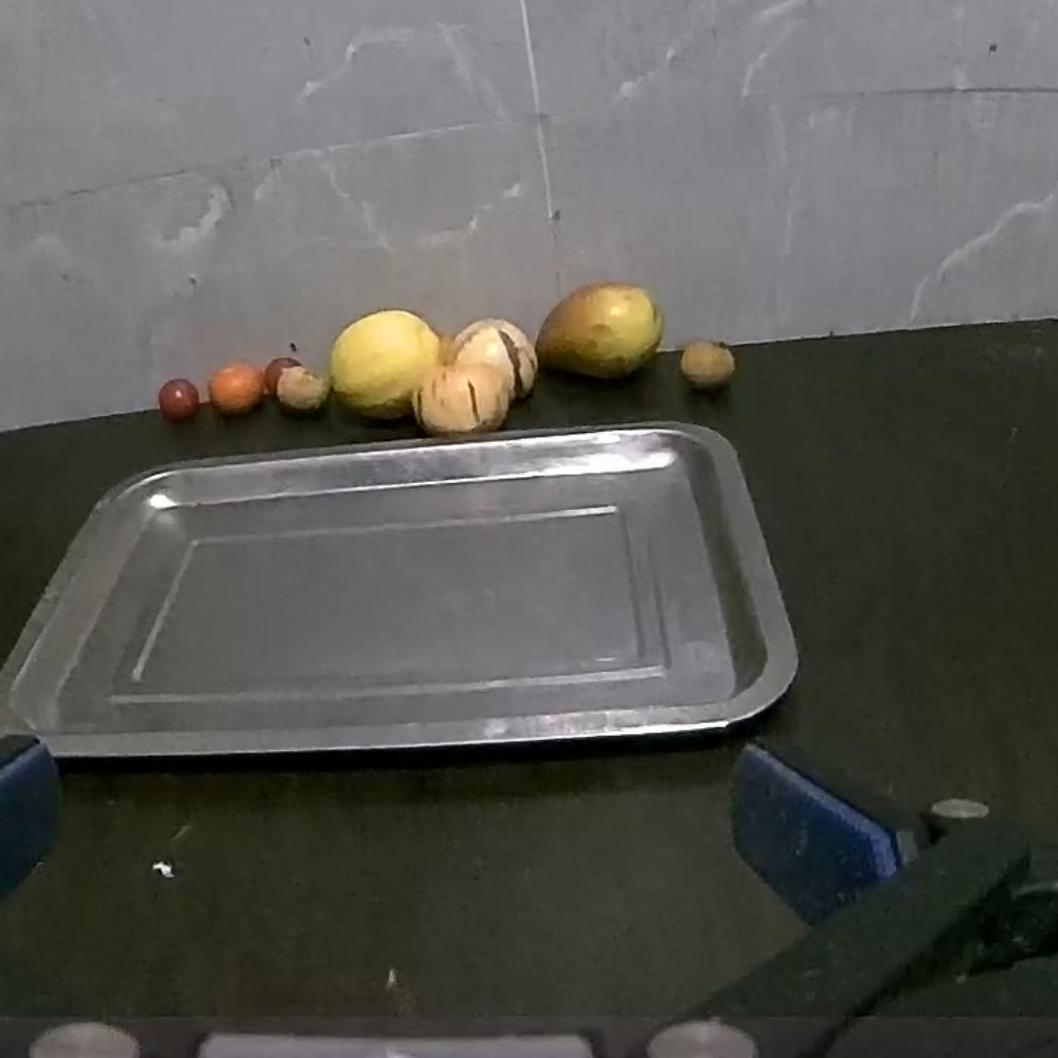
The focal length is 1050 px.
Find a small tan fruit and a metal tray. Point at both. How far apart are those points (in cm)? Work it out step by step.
Small tan fruit: at (467, 399), depth ≈ 48.8 cm
Metal tray: at (570, 585), depth ≈ 40.7 cm
Offset in the image plane ≈ 8.7 cm
Depth offset = 48.8 − 40.7 = 8.1 cm
Distance = √(offset in the image plane² + depth offset²) = √(8.7² + 8.1²) = 11.9 cm
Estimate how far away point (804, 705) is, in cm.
32.8
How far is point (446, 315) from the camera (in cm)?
57.6
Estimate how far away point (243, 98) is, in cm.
52.0
